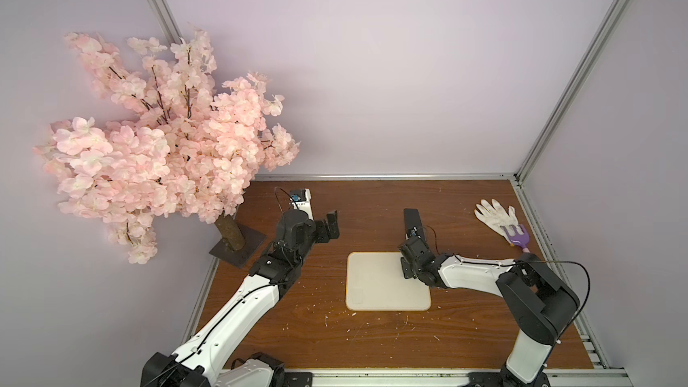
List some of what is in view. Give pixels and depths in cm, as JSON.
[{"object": "white work glove", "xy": [491, 215], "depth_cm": 110.3}, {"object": "pink cherry blossom tree", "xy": [217, 136], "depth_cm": 65.2}, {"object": "dark metal tree base plate", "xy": [222, 251], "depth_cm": 102.4}]
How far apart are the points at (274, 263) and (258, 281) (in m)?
0.051
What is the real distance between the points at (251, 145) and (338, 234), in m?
0.292
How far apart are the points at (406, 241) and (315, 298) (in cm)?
35.5
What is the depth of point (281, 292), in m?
0.565
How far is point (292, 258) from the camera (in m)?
0.601
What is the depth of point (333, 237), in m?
0.743
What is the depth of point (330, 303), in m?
0.898
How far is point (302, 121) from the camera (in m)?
1.374
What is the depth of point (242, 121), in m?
0.635
